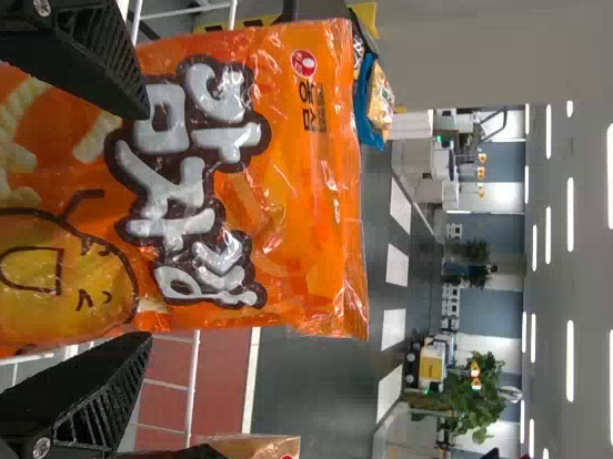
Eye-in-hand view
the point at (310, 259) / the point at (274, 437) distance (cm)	11.2
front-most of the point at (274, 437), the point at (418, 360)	point at (274, 437)
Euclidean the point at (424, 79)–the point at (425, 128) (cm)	54.2
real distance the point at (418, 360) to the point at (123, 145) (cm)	760.4
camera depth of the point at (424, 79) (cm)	191.5
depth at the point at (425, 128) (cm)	242.8
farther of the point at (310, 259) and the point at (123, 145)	point at (310, 259)
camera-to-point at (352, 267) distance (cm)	23.0
